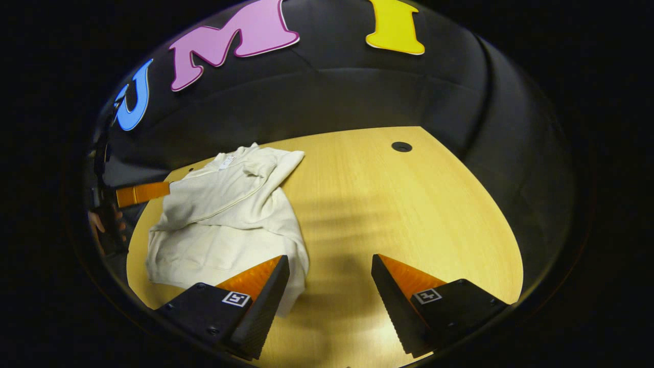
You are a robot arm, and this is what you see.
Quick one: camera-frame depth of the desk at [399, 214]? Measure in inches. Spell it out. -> Ten inches.
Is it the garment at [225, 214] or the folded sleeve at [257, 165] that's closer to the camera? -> The garment.
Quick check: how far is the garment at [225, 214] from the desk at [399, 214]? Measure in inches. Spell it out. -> Thirteen inches.
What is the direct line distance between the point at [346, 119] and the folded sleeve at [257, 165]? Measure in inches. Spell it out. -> Twelve inches.
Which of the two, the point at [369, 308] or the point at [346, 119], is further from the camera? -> The point at [346, 119].
